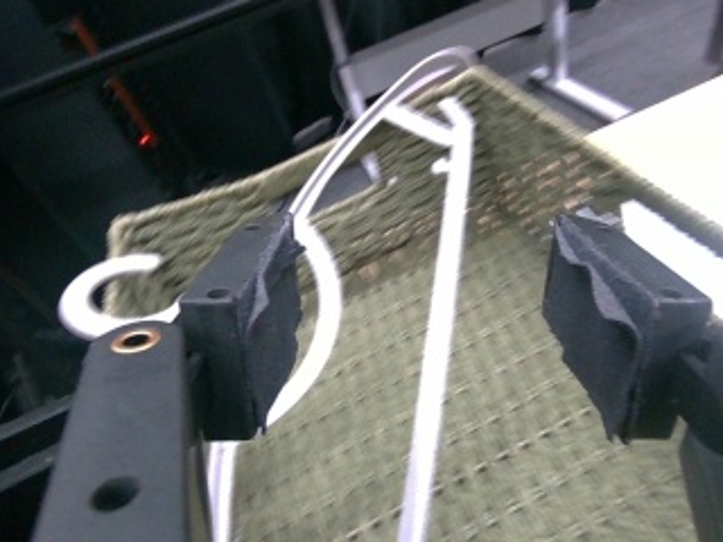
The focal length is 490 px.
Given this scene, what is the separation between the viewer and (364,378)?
0.316m

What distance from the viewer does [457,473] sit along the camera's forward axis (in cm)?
25.6

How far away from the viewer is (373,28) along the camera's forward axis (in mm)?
1524

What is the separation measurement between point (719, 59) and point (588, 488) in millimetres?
1583

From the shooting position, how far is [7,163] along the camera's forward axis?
4.053 ft

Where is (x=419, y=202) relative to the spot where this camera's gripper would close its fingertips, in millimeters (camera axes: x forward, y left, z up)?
(263, -33, 48)

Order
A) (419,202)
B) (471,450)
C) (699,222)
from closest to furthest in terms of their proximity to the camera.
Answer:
(699,222)
(471,450)
(419,202)

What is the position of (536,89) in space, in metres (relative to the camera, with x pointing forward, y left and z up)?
(1.800, -0.659, 0.683)

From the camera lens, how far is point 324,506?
26.4cm

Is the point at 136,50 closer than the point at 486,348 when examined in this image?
No

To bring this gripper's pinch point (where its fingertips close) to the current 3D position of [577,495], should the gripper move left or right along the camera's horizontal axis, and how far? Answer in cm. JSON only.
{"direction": "right", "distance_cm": 9.4}

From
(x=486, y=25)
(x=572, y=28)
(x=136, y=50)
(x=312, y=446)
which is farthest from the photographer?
(x=572, y=28)

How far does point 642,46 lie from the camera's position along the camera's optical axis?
178.0 cm

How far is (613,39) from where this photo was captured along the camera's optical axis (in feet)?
6.181

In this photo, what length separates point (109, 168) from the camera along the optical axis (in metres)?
1.337

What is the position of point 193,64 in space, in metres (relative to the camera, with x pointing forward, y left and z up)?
(1.458, 0.489, 0.604)

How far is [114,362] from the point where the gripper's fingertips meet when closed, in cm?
6.1

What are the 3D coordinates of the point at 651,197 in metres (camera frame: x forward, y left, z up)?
(0.207, -0.128, 0.032)

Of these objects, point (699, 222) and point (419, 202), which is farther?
point (419, 202)

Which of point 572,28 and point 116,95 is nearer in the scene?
point 116,95

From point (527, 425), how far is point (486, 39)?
5.457ft

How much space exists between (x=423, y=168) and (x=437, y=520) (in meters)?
0.231

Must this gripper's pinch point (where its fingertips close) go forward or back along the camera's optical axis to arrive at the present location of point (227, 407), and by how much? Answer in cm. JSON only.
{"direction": "back", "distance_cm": 2.6}

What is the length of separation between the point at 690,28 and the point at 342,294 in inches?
82.90

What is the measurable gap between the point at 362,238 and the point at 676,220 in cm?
21.9

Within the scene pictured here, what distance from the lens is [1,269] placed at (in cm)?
133.9

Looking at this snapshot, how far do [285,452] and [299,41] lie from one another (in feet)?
4.636
